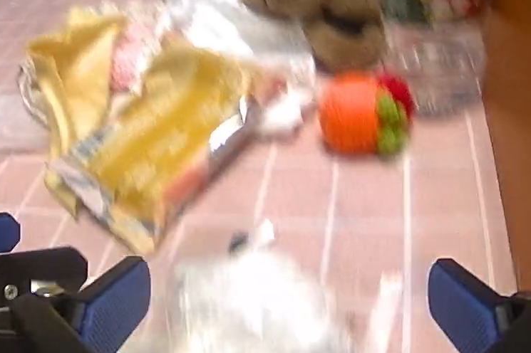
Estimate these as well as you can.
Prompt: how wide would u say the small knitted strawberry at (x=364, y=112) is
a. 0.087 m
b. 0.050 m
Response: b. 0.050 m

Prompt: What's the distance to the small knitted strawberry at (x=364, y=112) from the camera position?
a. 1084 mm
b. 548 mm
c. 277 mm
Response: c. 277 mm

